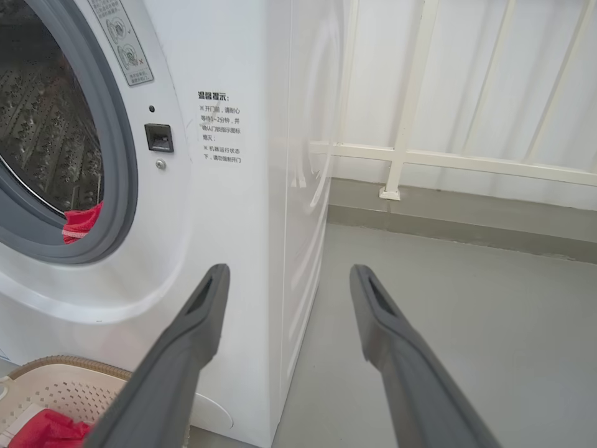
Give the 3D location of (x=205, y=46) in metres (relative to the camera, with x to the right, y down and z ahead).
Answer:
(-0.058, -0.110, 0.193)

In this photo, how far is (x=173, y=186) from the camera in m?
0.267

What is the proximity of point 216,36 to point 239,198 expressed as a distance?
4.16 inches

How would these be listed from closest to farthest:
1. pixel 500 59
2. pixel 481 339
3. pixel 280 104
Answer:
pixel 280 104
pixel 481 339
pixel 500 59

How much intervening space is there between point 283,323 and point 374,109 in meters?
1.003

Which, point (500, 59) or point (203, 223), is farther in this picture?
point (500, 59)

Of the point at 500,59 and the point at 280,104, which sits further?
the point at 500,59

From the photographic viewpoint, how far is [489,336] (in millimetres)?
694

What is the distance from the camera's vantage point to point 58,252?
353 mm

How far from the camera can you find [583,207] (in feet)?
3.848

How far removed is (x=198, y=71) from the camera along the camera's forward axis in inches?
7.89

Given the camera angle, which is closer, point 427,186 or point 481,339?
point 481,339

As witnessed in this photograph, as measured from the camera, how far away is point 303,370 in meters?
0.584

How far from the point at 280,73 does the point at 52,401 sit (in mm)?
579

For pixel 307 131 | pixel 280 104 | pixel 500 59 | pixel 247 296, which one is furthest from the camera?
pixel 500 59

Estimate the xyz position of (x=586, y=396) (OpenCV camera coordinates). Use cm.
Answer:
(55.7, 33.2, 56.6)

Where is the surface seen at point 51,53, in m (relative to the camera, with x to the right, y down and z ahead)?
(-0.487, -0.339, 0.580)

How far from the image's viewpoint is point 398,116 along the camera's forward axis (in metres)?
1.142

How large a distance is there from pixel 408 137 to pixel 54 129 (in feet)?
3.297

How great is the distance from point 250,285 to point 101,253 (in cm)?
18.9

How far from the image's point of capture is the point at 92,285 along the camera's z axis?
1.195ft

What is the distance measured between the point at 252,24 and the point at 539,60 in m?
1.173

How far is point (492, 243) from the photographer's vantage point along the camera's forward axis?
103.6cm
